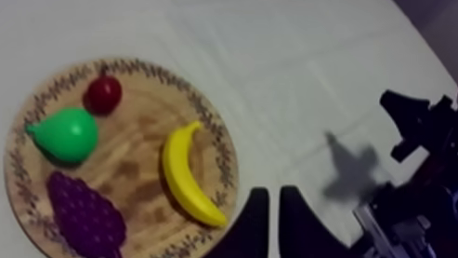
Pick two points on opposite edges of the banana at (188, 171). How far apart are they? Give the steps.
Actual size ≈ 13.4 cm
Opposite edges: (176, 128), (203, 223)
Size in pixels = √((203 − 176)² + (223 − 128)²) = 99 px
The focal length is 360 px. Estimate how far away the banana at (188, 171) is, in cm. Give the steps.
Distance = focal length × actual size ÷ size in pixels = 360 × 13.4 ÷ 99 = 48.7 cm
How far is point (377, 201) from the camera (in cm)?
59.6
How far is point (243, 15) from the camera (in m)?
0.752
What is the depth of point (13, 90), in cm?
42.7
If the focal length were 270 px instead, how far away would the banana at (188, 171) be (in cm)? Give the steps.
Distance = focal length × actual size ÷ size in pixels = 270 × 13.4 ÷ 99 = 36.5 cm
